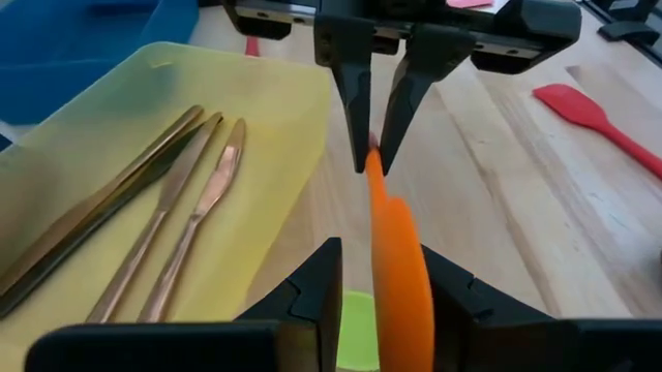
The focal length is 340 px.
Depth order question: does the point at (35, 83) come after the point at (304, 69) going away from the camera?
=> yes
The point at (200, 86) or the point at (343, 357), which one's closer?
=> the point at (343, 357)
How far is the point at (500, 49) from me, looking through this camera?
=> 17.9 cm
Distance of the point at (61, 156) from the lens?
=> 26.2 cm
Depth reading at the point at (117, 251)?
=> 24.9 cm
